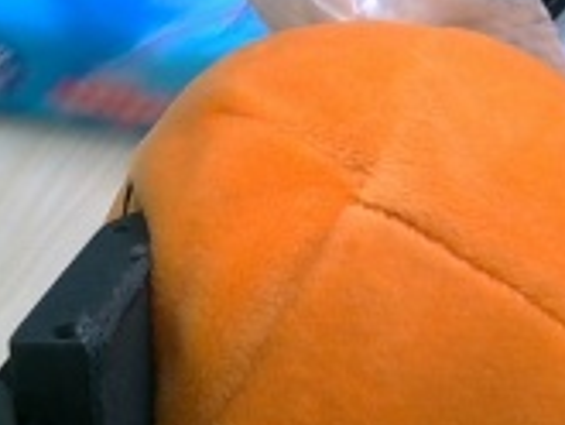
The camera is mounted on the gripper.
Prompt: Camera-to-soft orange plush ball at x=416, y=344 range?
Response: 3.0 in.

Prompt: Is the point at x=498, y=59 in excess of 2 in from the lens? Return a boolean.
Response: True

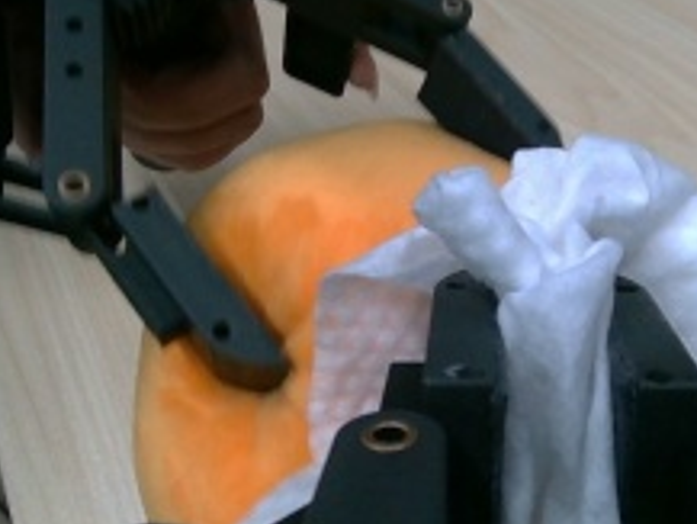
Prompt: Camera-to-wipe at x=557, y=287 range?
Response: 3.3 in.

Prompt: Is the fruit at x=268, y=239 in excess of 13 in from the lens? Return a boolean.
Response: False

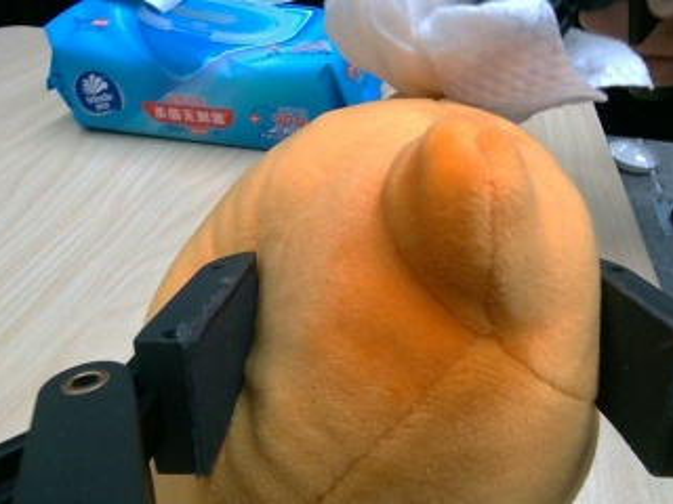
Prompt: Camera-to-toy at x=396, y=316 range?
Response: 2.8 in.

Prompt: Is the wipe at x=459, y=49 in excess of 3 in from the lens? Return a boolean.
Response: True

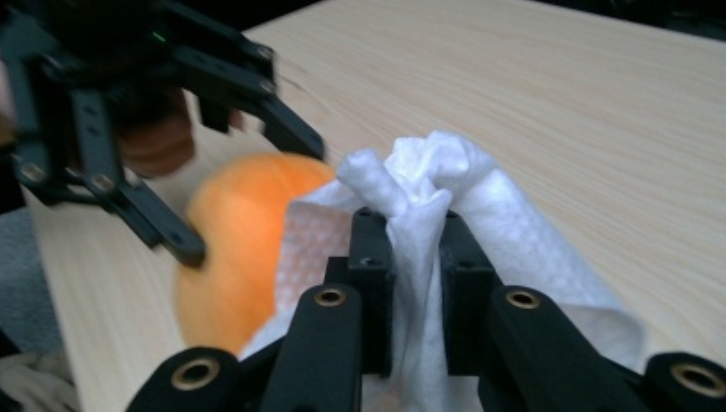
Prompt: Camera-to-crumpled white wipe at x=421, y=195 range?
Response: 3.8 in.

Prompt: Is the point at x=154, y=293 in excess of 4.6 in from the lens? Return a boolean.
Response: True

